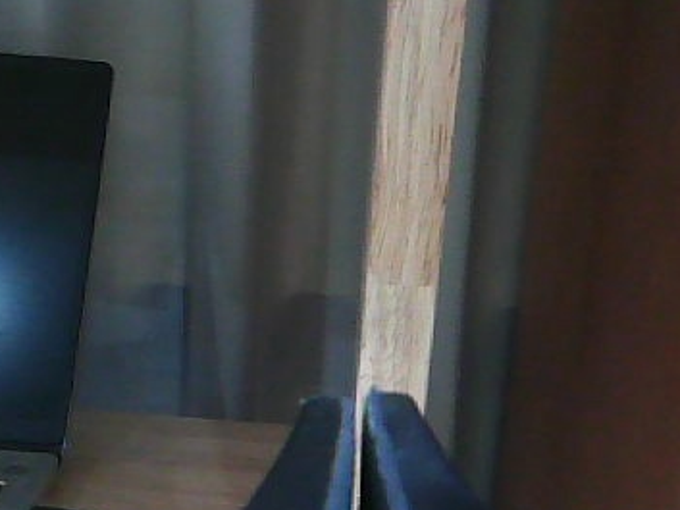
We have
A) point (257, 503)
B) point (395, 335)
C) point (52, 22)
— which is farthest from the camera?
point (52, 22)

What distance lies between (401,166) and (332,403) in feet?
0.40

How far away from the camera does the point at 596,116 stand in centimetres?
56.8

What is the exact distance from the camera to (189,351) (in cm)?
68.8

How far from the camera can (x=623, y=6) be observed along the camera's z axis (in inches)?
21.05

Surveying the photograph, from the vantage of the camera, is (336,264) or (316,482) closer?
(316,482)

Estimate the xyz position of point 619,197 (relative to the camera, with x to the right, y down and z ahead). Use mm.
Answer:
(153, -32, 521)

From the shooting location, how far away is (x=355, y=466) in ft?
0.35

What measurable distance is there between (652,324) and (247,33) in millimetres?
316

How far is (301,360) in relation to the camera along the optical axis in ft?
2.31

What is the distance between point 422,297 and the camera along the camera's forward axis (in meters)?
0.24

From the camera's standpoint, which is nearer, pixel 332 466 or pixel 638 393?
pixel 332 466

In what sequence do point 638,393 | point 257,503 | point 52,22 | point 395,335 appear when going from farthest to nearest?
point 52,22
point 638,393
point 395,335
point 257,503

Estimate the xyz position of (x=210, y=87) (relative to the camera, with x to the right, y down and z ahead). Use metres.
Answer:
(-0.085, -0.110, 0.626)

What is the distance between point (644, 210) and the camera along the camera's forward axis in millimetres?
485

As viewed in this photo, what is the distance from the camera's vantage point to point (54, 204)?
0.53m

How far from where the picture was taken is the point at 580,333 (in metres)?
0.58

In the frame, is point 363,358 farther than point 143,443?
No

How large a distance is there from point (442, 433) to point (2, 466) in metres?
0.26

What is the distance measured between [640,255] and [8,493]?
329mm

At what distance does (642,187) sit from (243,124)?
0.886 ft

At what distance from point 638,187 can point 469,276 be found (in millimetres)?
204

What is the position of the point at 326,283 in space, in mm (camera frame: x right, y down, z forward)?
(-10, 21, 687)
